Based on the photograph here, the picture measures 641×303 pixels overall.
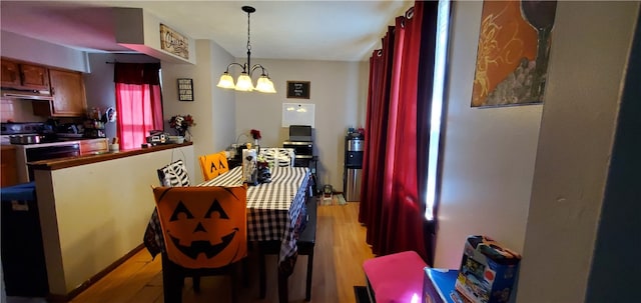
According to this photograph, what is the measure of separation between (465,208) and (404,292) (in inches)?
22.2

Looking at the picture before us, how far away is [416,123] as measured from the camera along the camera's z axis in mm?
1634

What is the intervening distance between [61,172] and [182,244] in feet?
3.47

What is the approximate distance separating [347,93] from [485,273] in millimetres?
3498

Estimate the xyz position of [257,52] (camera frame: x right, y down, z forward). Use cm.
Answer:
(-95, -150, 359)

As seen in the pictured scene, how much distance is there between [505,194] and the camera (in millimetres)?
920

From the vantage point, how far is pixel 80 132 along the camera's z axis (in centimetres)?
399

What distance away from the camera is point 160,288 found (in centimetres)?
182

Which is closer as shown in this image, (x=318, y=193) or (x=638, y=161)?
(x=638, y=161)

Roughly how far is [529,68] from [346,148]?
3021mm

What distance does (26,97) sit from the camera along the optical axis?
10.6 ft

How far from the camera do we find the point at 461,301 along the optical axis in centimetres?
88

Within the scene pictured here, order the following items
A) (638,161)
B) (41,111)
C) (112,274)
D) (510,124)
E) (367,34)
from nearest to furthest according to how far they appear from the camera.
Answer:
(638,161)
(510,124)
(112,274)
(367,34)
(41,111)

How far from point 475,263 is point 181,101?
3551mm

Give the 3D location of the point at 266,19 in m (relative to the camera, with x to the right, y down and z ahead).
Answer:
(-0.54, -1.33, 2.38)

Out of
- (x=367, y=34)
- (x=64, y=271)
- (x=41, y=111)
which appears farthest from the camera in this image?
(x=41, y=111)

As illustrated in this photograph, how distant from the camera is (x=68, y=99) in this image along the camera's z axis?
3.84 meters

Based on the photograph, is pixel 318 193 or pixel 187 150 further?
pixel 318 193

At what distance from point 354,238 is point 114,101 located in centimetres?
467

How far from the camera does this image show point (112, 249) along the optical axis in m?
2.01

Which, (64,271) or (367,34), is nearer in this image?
(64,271)

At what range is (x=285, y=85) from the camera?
4016 millimetres

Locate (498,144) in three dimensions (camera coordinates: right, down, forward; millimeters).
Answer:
(724, -29, 965)
